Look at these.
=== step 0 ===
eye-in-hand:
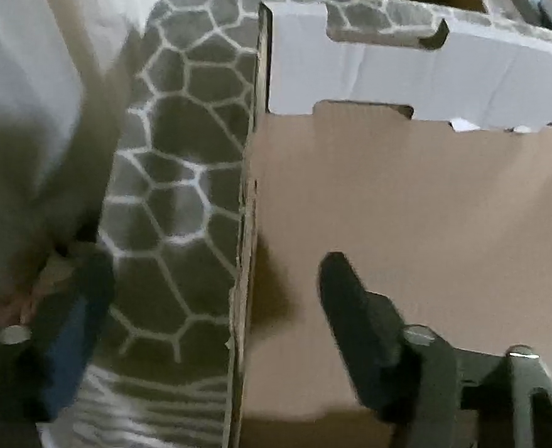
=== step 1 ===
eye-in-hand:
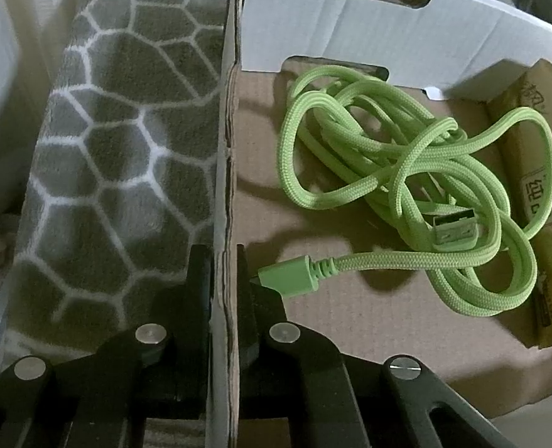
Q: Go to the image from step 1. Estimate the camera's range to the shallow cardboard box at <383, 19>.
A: around 5.5 in
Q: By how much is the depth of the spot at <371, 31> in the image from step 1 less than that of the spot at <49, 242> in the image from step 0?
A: 10.9 in
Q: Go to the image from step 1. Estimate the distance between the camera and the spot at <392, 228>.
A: around 5.9 in
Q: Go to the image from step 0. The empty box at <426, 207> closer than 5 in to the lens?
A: no
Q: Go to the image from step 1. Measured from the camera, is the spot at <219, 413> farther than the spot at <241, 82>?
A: no
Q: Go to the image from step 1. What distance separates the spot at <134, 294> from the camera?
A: around 4.9 in
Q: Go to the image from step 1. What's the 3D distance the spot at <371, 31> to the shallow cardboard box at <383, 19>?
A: around 0.3 in
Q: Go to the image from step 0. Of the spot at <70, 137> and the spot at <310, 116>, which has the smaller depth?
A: the spot at <310, 116>
